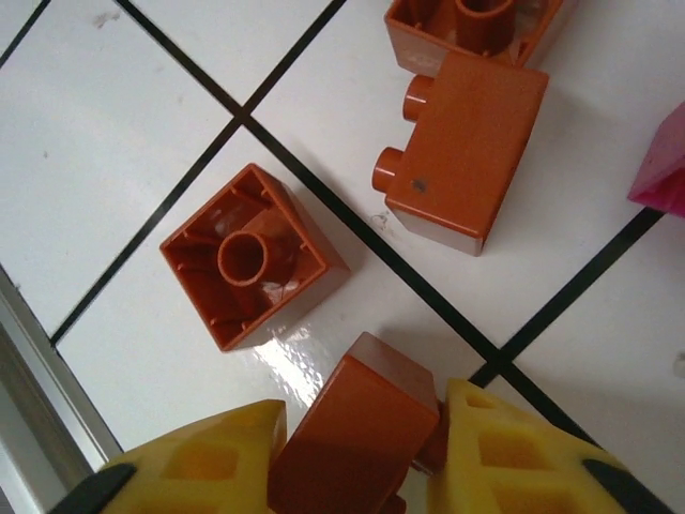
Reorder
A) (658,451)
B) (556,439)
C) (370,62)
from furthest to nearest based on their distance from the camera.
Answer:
1. (370,62)
2. (658,451)
3. (556,439)

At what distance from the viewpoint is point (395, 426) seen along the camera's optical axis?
70 mm

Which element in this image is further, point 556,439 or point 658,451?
point 658,451

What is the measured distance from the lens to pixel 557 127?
0.333ft

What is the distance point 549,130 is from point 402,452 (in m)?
0.082

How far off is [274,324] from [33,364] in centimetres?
9.2

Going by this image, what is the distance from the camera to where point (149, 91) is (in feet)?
0.454

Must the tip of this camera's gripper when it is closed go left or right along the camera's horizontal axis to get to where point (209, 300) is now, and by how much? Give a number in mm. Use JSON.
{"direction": "left", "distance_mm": 34}

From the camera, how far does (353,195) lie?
0.375 ft

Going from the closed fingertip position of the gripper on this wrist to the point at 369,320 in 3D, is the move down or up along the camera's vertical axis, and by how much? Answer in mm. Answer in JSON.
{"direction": "up", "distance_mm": 19}

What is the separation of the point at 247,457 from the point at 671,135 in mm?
101

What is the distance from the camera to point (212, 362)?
0.399 feet

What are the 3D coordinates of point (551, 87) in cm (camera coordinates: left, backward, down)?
(-5.1, -10.3, -4.3)

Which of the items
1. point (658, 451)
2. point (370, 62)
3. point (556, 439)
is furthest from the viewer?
point (370, 62)

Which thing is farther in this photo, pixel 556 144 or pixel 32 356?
pixel 32 356

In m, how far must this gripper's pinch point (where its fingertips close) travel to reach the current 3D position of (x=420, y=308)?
0.031

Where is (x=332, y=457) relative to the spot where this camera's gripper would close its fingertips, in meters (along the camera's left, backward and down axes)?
(0.004, 0.022, -0.001)

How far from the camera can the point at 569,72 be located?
0.102 metres

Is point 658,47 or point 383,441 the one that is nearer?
point 383,441

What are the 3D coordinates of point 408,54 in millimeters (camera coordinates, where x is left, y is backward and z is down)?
(-16, -102, -51)

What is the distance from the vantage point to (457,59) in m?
0.078

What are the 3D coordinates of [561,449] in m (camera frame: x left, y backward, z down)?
(-0.034, -0.065, 0.029)

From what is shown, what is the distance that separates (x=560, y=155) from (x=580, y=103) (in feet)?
0.045

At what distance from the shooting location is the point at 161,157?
13.4cm

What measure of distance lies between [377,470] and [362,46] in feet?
0.350

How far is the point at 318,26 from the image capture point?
0.404 ft
